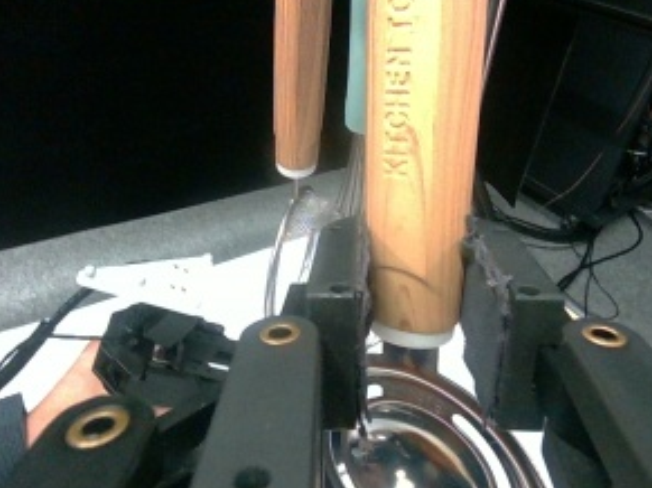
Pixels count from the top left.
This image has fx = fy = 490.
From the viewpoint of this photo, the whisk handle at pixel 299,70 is 0.16 metres away.
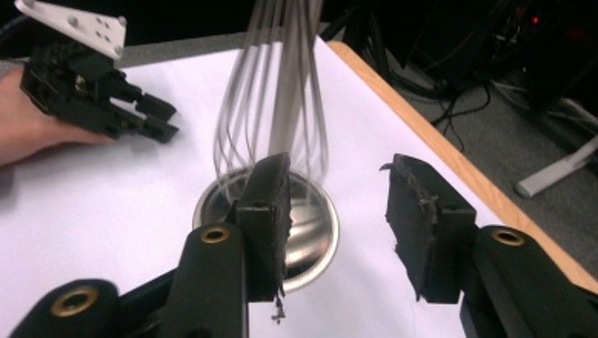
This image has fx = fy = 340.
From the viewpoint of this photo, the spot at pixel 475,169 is 0.47 metres away.
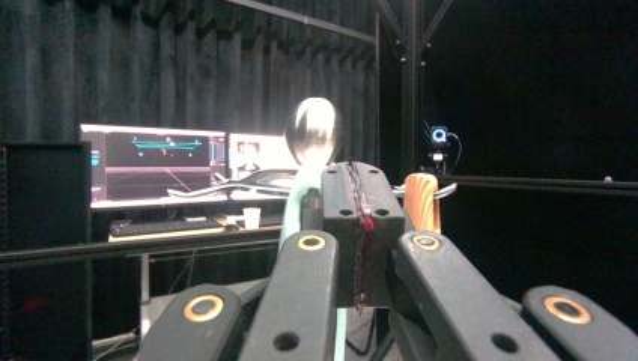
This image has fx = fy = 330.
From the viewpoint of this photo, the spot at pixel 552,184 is 1.05 metres away.
